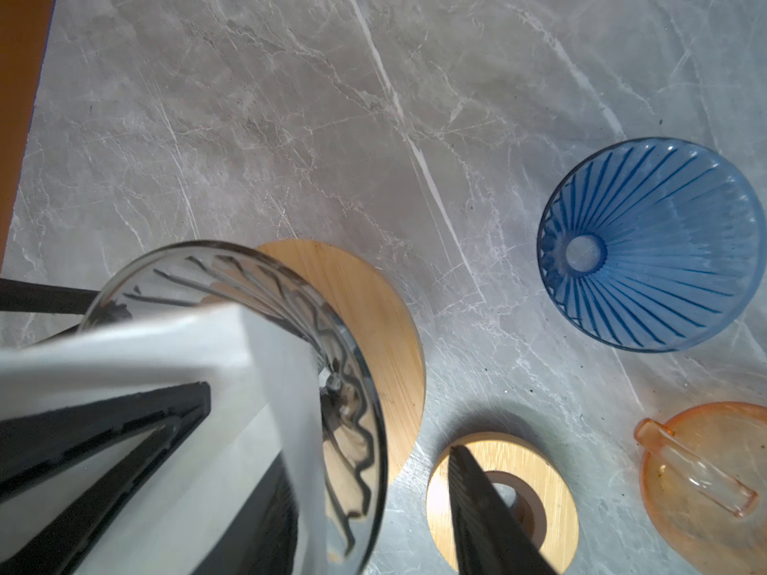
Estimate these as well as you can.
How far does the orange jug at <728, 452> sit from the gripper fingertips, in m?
The orange jug at <728, 452> lies roughly 0.264 m from the fingertips.

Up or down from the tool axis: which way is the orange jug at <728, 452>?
For pointing at the orange jug at <728, 452>, the required vertical shift in the gripper's frame is down.

